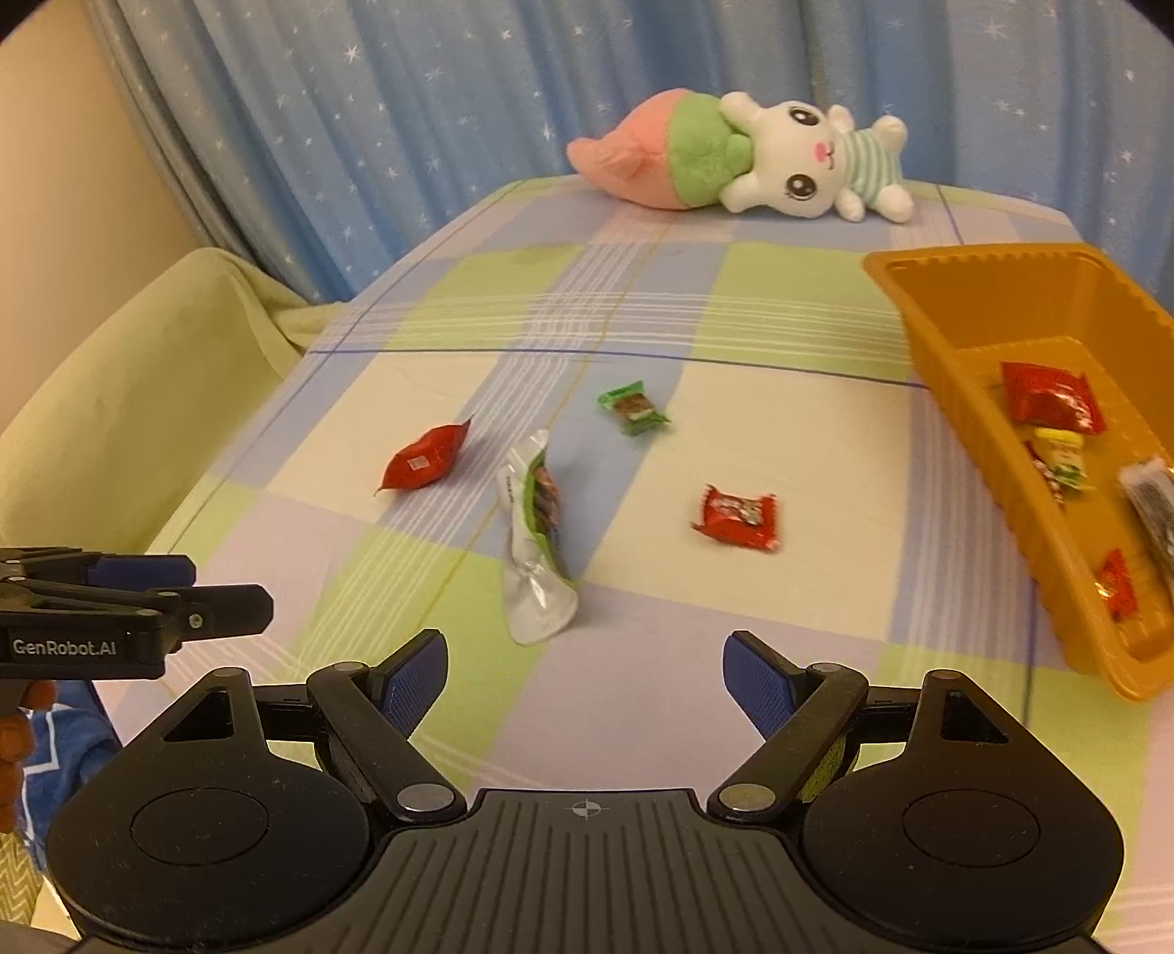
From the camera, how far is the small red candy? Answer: 24.8 cm
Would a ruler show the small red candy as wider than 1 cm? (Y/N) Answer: Y
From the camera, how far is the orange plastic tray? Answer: 26.3 cm
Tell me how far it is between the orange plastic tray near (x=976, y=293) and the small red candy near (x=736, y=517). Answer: 22.6 cm
